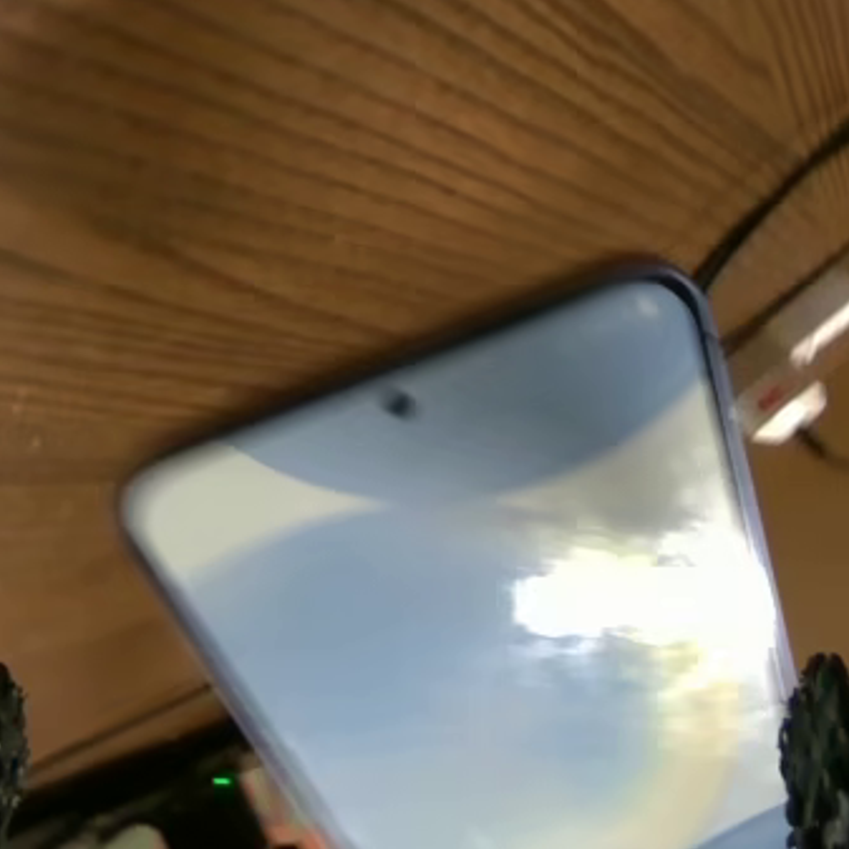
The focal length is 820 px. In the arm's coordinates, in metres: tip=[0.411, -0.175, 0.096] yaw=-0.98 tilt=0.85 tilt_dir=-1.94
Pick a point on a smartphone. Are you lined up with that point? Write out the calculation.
Smartphone: pixel (490, 590)
Spot straight below the gripper: (311, 547)
Error right in the image ~ 0.017 m
Error up in the image ~ -0.008 m
Image right, in the arm's axes = (cos(yaw), sin(yaw)) = (cos(-0.98), sin(-0.98)) = (0.557, -0.830)
Image up, in the arm's axes = (-sin(yaw), cos(yaw)) = (0.830, 0.557)
Move = error right * image right + error up * image up = 0.017 * (0.557, -0.830) + (-0.008) * (0.830, 0.557) = (0.003, -0.019) m
Goal = tip + move = (0.411, -0.175) + (0.003, -0.019) = (0.414, -0.194) m
Length of the move = sqrt(0.003**2 + (-0.019)**2) = 0.019 m
Lined up (within 0.02 m)? 0.019 < 0.02, so yes
